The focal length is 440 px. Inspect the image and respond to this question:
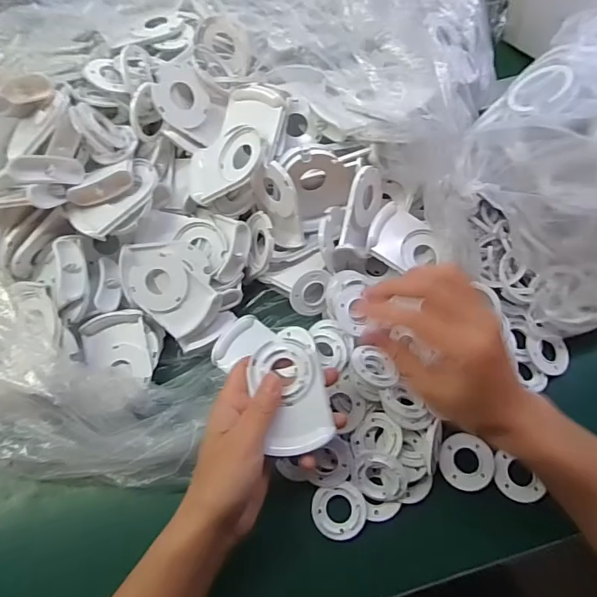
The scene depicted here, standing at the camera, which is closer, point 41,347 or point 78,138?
point 41,347

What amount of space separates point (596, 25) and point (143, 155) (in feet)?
1.463

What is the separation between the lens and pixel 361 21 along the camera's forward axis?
0.430m

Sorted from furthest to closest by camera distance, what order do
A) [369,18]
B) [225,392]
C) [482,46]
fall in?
[482,46], [369,18], [225,392]

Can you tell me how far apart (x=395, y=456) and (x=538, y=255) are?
22.0cm

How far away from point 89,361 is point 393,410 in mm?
278

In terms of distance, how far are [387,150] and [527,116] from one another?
0.394ft

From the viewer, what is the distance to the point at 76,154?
408mm

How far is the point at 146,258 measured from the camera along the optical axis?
1.348 feet

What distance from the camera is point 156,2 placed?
45.7 centimetres

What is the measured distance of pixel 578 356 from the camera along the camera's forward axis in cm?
45.4

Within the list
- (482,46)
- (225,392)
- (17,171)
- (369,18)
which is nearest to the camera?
(225,392)

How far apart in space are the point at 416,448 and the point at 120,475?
9.62 inches

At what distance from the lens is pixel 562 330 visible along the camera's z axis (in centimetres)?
39.3

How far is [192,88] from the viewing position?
16.59 inches

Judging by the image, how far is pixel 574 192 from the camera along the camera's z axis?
35.4 cm

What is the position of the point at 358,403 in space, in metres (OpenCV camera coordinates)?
(0.051, 0.090, 0.371)

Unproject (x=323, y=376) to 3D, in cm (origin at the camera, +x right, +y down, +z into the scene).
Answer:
(1.9, 5.8, 32.7)

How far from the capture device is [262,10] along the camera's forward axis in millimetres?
462

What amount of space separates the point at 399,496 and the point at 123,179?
0.355 metres

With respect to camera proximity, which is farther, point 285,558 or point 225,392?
point 285,558

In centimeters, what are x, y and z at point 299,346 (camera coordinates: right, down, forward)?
(0.1, 3.7, 33.6)
